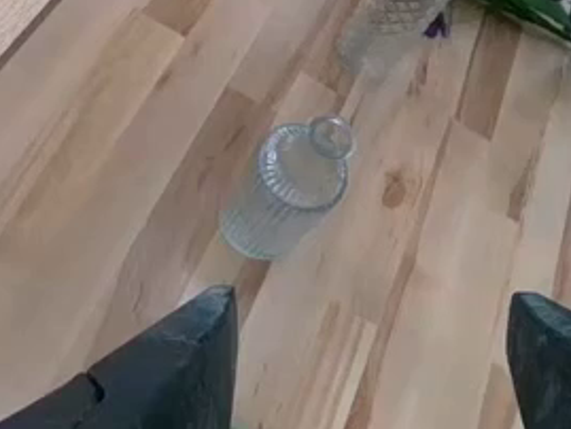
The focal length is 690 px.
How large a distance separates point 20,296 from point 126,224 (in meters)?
0.08

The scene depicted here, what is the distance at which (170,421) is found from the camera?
74 millimetres

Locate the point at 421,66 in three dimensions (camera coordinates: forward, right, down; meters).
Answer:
(0.598, 0.120, -0.130)

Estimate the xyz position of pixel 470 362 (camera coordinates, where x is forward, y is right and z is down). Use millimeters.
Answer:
(499, 136, 108)

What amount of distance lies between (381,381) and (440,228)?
0.14 metres

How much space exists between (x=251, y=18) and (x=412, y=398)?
31.7 centimetres

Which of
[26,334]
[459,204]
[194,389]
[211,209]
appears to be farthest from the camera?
[459,204]

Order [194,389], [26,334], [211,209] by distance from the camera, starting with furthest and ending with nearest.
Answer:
[211,209] → [26,334] → [194,389]

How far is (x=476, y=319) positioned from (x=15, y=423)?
48.5 cm

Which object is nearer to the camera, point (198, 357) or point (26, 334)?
point (198, 357)

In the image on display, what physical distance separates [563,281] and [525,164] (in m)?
0.11

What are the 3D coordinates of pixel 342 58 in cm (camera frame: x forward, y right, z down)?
(56.9, 4.8, -13.0)

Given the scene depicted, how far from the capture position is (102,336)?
419 millimetres

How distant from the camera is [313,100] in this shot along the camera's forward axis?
54.2cm

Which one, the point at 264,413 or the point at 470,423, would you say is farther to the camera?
the point at 470,423

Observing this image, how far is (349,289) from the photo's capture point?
488mm

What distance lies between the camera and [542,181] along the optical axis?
1.952 feet

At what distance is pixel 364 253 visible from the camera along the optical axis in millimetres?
504

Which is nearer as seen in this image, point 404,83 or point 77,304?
point 77,304

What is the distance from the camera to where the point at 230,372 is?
0.10 meters

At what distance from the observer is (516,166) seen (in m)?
0.59

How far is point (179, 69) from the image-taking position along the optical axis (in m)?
0.51

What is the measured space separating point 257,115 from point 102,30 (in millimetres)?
126
